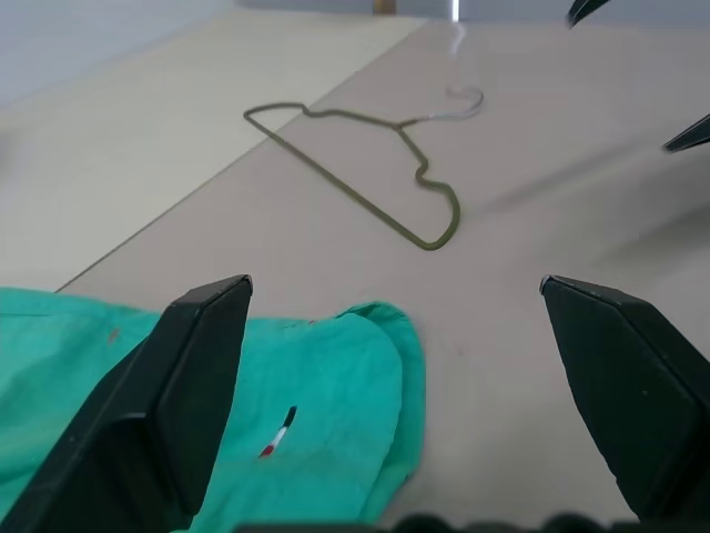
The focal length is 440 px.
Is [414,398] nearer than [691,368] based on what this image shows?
No

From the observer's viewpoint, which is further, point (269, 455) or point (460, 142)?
point (460, 142)

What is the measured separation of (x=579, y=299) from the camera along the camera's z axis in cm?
8.9

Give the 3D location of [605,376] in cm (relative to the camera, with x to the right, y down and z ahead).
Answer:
(4.6, 2.0, 7.9)

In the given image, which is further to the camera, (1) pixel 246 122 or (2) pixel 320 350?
(1) pixel 246 122

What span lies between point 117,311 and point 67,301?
0.122ft

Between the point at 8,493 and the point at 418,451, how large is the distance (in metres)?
0.17

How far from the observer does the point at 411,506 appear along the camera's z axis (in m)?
0.16

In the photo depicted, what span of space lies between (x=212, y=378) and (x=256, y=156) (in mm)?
344

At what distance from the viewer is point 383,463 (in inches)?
6.58

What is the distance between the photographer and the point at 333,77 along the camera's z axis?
51.9 centimetres

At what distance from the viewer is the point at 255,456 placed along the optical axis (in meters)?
0.17

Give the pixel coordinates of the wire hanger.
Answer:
(333, 179)

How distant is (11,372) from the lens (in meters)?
0.22

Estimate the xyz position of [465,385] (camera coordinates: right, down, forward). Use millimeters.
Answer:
(48, 53, 193)

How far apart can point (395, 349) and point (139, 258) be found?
0.669ft

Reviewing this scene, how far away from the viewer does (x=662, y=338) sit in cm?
6.9

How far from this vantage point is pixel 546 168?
0.32 metres
